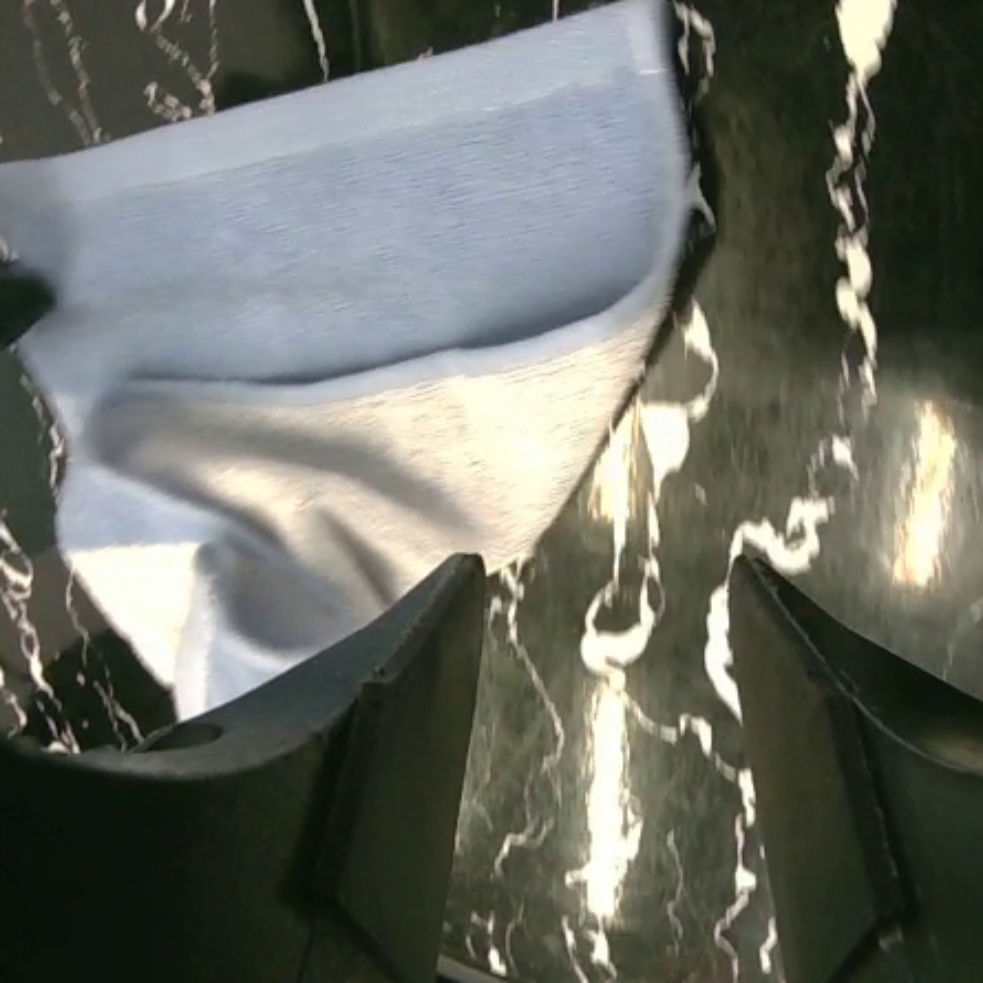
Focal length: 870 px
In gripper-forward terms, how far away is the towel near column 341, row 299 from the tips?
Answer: Approx. 11.2 centimetres.
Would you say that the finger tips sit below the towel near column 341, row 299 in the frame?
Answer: Yes.
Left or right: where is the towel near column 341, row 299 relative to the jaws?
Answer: Left, no doubt.
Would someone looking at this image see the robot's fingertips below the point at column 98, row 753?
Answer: No.
